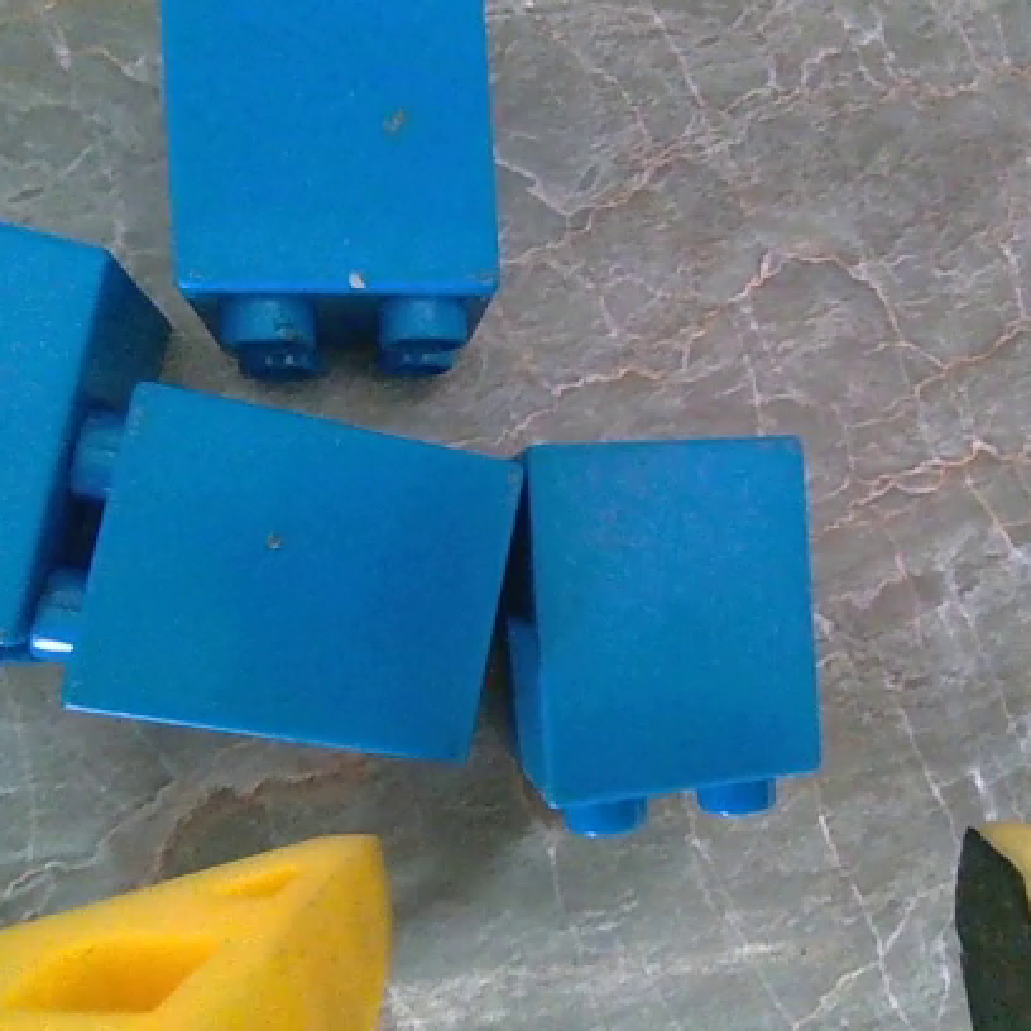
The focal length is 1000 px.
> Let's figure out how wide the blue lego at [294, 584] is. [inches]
approximately 1.5in
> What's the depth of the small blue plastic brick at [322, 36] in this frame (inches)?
approximately 3.9in
